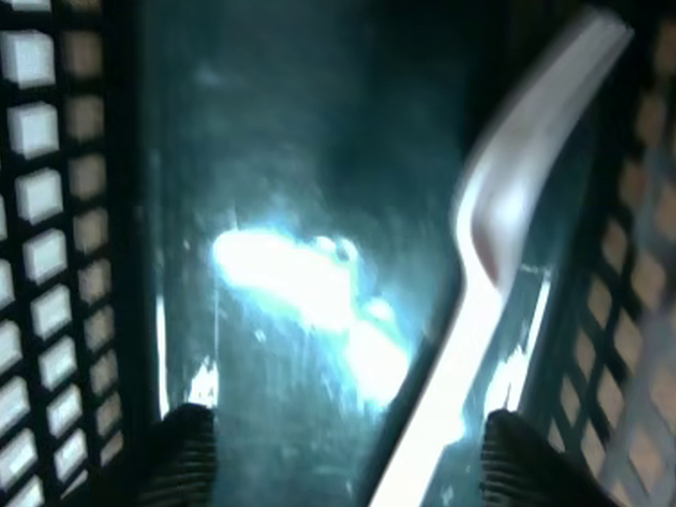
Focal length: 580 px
Operator: What's the depth to the spot at (406, 17)?
Robot: 12.1 centimeters
Operator: What's the depth to the spot at (585, 74)?
Robot: 11.6 centimeters
Operator: What's the depth to the spot at (407, 174)?
Robot: 13.4 centimeters
